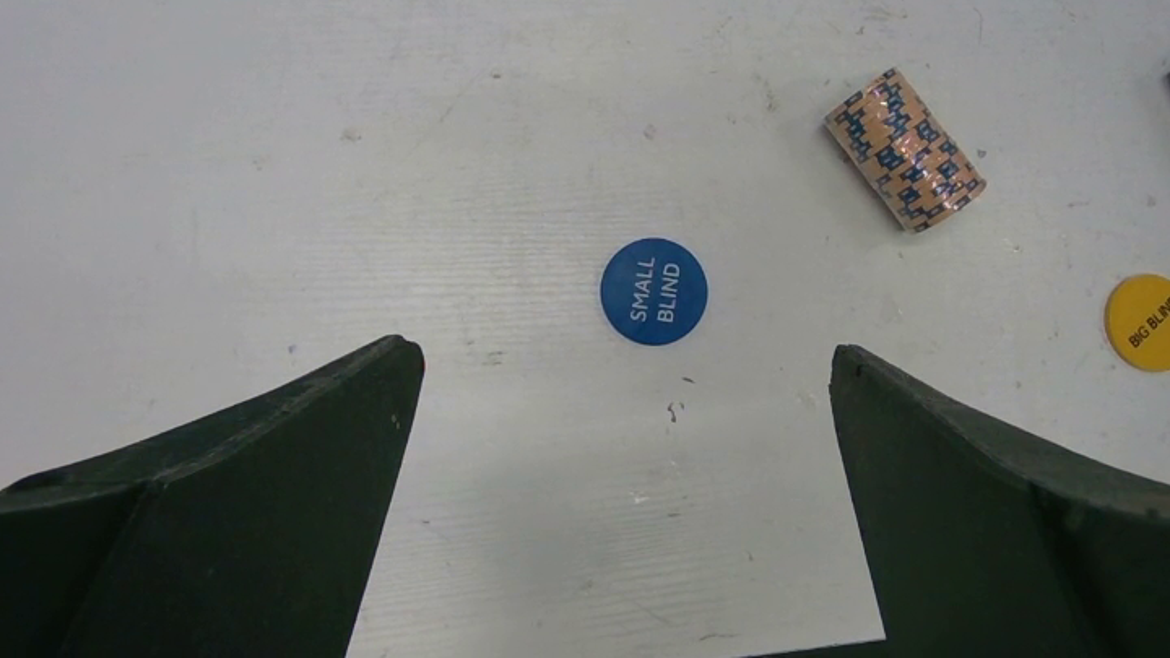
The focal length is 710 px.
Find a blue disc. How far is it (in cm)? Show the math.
Pixel: (654, 290)
Edges: (600, 291), (707, 291)
Size in the image = 707 − 600 = 107 px
True size ≈ 4.9 cm
Distance from the camera = focal length × true size / size in the image = 710 × 4.9 / 107 = 32.5 cm
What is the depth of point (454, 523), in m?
0.302
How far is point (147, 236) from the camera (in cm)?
30.4
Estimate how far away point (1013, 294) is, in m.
0.342
